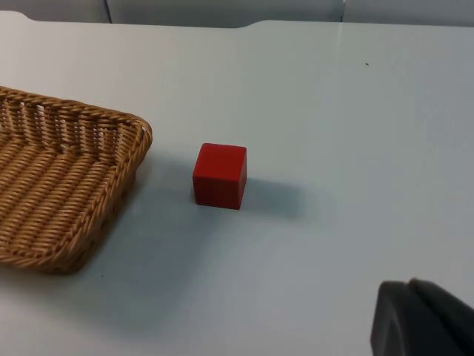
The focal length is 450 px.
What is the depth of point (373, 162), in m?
0.539
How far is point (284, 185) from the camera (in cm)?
51.7
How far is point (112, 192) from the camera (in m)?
0.443
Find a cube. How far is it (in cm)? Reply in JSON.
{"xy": [218, 175], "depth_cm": 46.0}
